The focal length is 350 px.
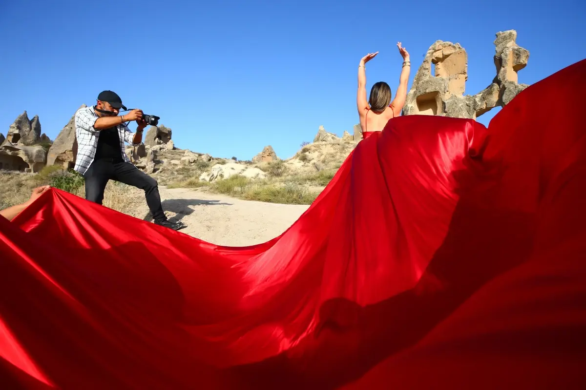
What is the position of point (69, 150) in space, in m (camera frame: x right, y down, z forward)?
(-12.93, -2.56, 20.48)

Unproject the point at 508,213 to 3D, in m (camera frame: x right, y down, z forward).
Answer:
(0.85, 0.07, 1.41)

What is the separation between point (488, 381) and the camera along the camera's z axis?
60 cm

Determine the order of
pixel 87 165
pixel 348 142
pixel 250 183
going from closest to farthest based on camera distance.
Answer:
pixel 87 165, pixel 250 183, pixel 348 142

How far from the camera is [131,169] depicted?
4516 mm

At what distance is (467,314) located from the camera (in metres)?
0.71

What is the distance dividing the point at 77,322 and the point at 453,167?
5.89 ft

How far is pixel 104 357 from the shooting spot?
1120 millimetres

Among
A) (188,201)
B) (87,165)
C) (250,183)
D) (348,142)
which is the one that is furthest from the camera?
(348,142)

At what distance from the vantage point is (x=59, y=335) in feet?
3.58

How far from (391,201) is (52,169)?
2021cm

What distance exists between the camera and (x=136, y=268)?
225 centimetres

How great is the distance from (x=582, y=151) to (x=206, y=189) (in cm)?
1228

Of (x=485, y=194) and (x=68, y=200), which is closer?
(x=485, y=194)

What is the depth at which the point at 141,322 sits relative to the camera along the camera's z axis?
144 cm

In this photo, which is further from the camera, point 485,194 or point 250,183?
point 250,183

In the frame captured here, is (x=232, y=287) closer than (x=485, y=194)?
No

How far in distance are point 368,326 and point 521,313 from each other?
764mm

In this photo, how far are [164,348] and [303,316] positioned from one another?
0.58 meters

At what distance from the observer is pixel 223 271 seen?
2.50m

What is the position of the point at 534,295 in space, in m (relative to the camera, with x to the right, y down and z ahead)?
(0.43, 0.18, 0.63)

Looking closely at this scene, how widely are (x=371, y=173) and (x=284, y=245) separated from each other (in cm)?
75

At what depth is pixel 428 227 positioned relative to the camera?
175cm
